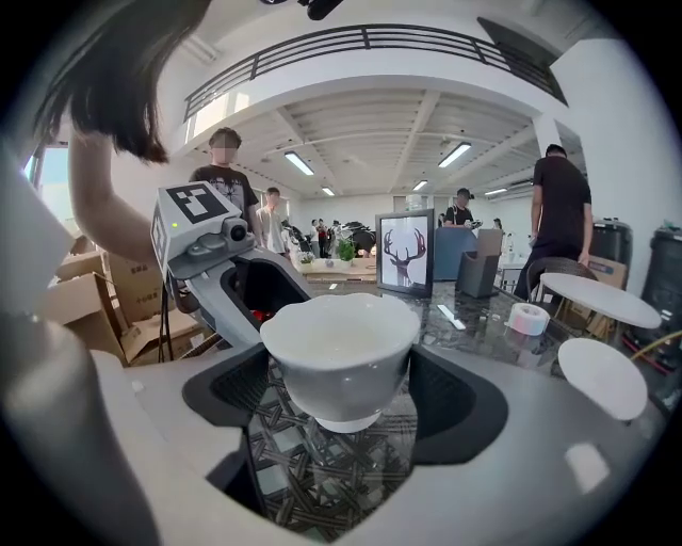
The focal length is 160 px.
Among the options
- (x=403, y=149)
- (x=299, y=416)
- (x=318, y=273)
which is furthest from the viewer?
(x=403, y=149)

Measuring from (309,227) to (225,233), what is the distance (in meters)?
4.956

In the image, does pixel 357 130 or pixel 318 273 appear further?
pixel 357 130

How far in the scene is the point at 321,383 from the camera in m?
0.063

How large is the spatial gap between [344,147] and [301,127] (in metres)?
1.088

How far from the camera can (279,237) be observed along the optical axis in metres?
2.170

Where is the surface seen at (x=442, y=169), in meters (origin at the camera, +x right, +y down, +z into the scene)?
(2.697, -2.609, 3.379)

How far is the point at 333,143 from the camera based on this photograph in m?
2.708

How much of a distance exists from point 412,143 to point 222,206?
3428 mm

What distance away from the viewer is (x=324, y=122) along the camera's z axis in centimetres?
199.2

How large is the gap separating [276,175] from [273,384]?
4.908 metres

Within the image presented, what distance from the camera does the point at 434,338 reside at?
8.61 inches

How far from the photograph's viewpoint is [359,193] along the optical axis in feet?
15.830

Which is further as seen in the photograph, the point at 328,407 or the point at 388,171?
the point at 388,171

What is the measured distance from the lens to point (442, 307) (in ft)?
0.993

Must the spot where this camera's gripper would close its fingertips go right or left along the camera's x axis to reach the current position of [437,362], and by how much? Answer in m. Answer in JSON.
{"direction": "right", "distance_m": 0.049}

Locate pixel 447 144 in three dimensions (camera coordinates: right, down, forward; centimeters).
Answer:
(209.6, -242.4, 231.8)

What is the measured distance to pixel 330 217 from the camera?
486.0 centimetres

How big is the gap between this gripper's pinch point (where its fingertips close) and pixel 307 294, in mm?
72

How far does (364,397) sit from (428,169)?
16.275ft

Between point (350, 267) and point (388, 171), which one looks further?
point (388, 171)

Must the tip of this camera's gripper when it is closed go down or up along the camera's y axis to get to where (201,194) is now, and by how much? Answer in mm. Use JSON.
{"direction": "up", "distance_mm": 135}

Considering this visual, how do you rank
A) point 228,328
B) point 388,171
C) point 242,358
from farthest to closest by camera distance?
point 388,171, point 228,328, point 242,358

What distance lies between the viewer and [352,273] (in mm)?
1441

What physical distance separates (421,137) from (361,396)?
3607 millimetres

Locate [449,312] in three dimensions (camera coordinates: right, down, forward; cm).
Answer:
(21.9, 8.7, 28.0)

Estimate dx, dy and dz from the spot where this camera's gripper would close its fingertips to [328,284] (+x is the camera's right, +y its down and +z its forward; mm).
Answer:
(-27, -4, 414)
